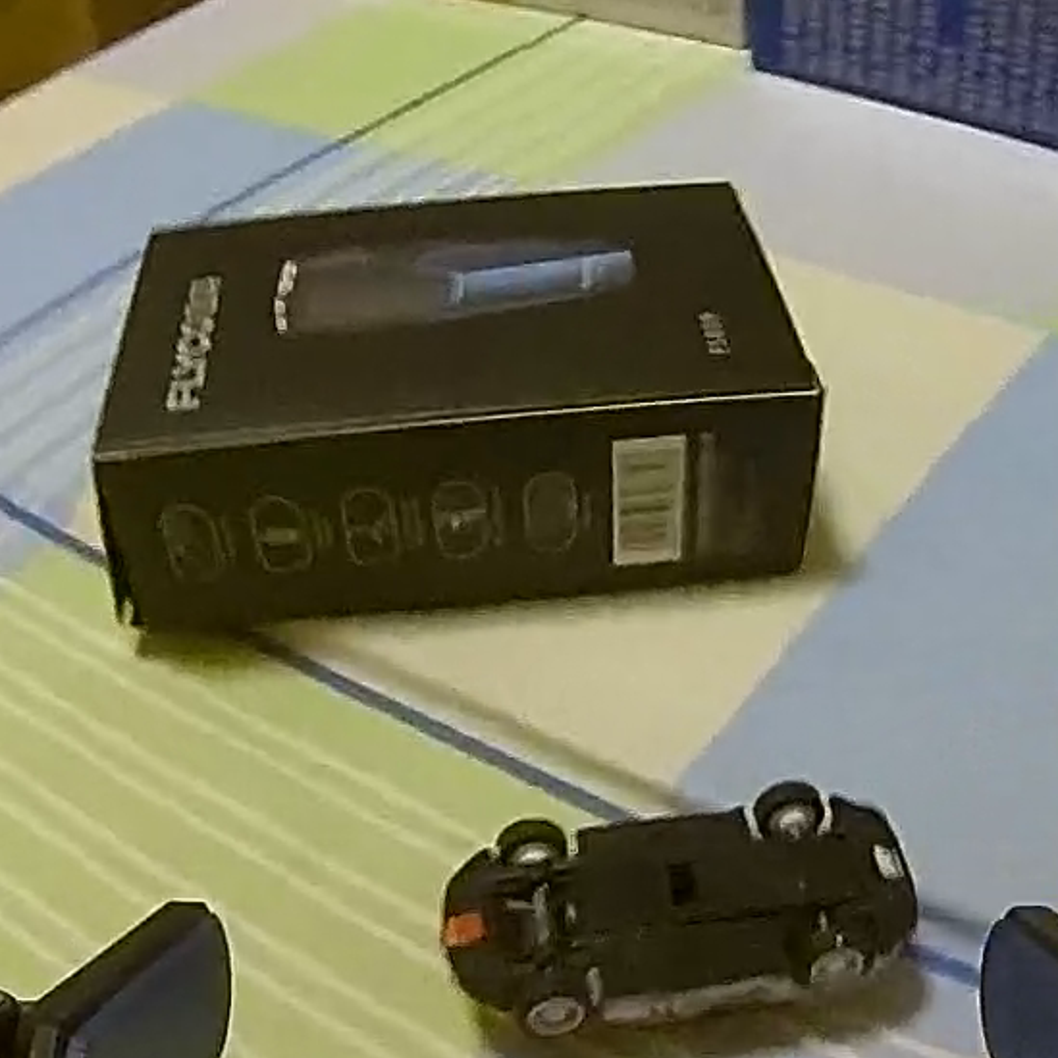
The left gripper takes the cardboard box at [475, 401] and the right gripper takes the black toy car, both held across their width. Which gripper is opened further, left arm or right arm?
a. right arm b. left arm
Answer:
b.
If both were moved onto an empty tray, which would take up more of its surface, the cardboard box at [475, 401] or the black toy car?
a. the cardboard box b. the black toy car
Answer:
a.
